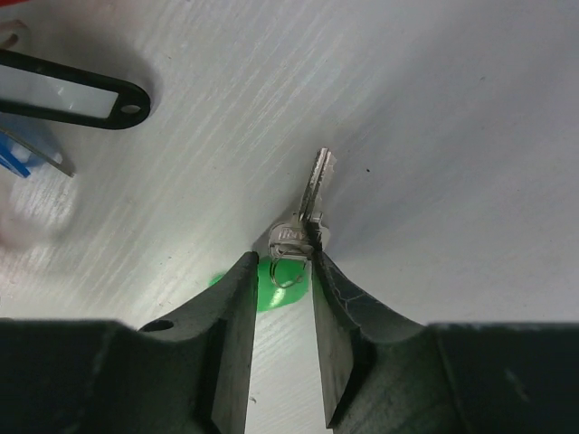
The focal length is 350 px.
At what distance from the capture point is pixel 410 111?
0.12 m

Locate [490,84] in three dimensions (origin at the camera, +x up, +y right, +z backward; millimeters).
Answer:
(43, 64, -112)

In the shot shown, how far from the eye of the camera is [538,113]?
116mm

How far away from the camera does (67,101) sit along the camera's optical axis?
108mm

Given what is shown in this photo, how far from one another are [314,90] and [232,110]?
0.03 metres

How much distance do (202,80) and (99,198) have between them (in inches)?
2.59

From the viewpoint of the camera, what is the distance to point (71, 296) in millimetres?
174

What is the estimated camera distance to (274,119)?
4.78 inches

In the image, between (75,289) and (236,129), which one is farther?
(75,289)

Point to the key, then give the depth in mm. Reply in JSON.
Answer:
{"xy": [312, 193], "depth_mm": 136}

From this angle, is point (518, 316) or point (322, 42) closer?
point (322, 42)

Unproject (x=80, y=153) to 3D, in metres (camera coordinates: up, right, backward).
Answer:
(0.024, -0.078, -0.131)

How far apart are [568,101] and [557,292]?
9.0cm

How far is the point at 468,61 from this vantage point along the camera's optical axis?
0.356ft

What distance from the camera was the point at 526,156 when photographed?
4.90 inches

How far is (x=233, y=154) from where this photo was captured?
129 millimetres

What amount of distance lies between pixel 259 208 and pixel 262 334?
0.251 feet

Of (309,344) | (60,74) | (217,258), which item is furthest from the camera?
(309,344)
